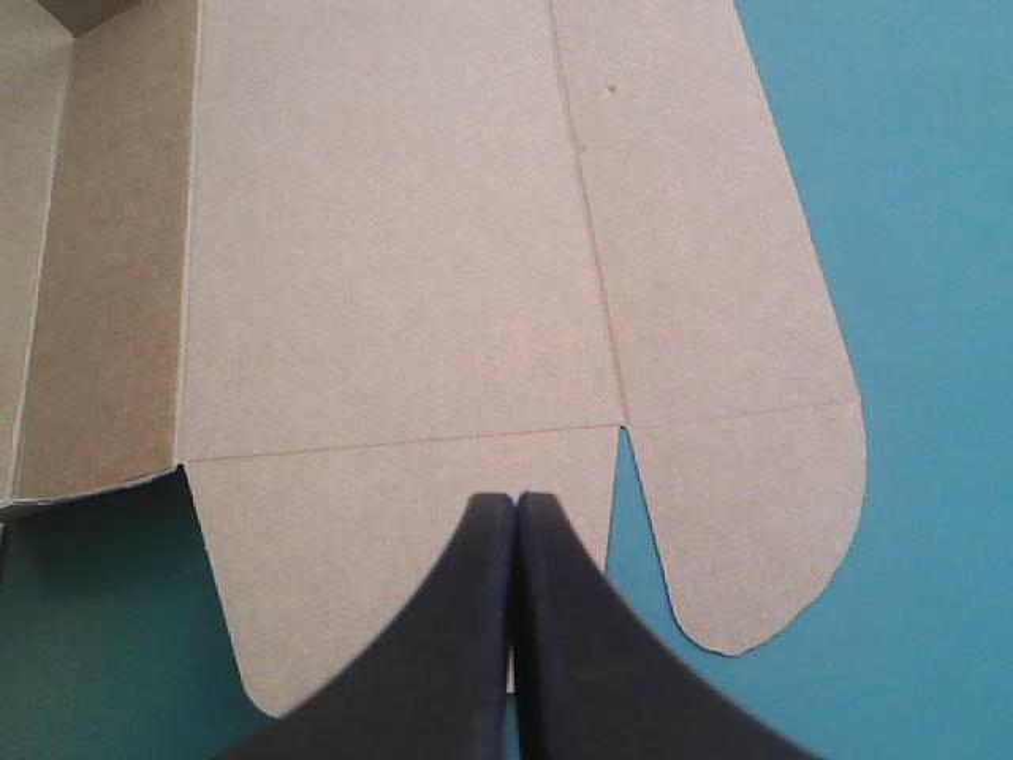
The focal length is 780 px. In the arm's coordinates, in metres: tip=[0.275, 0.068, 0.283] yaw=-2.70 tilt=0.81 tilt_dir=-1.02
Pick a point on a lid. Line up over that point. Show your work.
Lid: pixel (398, 588)
Going straight down, the gripper lands at: (558, 645)
Gap right in the image ≈ -0.058 m
Gap up in the image ≈ 0.018 m
Image right, in the arm's axes = (cos(yaw), sin(yaw)) = (cos(-2.70), sin(-2.70)) = (-0.904, -0.427)
Image up, in the arm's axes = (-sin(yaw), cos(yaw)) = (0.427, -0.904)
Move = gap right × image right + gap up × image up = -0.058 × (-0.904, -0.427) + 0.018 × (0.427, -0.904) = (0.060, 0.008) m
New position = tip + move = (0.275, 0.068) + (0.060, 0.008) = (0.335, 0.076) m
Length of the move = √(0.060² + 0.008²) = 0.061 m
Lined up to begin with (within 0.02 m)? 0.061 ≥ 0.02, so no
